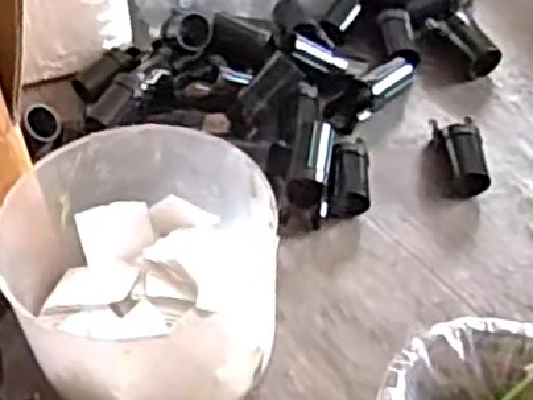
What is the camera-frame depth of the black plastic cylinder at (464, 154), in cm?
45.9
